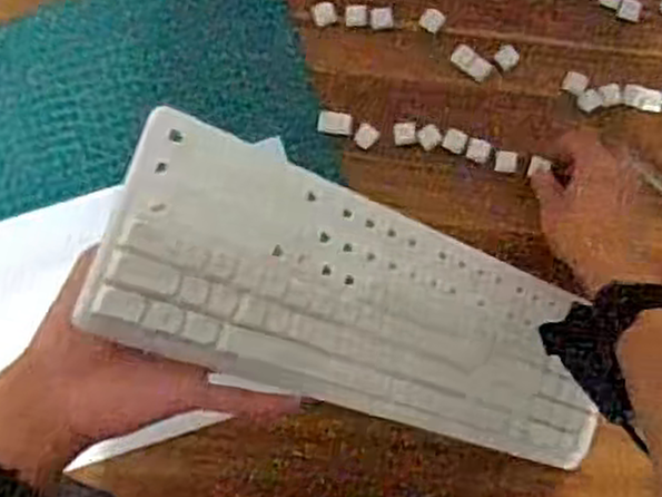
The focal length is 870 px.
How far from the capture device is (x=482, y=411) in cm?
63.6

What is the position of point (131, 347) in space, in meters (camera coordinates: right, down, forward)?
(-0.107, 0.053, 0.486)

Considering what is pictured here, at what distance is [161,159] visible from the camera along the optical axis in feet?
1.57

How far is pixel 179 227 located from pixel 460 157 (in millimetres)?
314

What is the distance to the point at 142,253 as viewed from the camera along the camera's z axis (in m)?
0.48

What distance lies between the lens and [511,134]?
0.72m

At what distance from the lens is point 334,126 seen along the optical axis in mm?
736

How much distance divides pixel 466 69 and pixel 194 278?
345mm

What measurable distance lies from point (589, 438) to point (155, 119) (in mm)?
429

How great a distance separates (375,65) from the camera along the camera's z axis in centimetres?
73.9

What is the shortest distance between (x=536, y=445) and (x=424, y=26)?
0.36 m

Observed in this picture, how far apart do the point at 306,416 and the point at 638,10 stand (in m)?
0.44

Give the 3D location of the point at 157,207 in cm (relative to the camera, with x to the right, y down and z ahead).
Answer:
(-9.4, -2.3, 48.1)

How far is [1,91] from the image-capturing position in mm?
753

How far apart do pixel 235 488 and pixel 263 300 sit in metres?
0.20

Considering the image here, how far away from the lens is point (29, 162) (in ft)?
2.47

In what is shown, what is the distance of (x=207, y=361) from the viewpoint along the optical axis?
1.676 ft

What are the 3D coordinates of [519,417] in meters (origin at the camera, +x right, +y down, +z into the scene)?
(0.142, 0.126, 0.655)
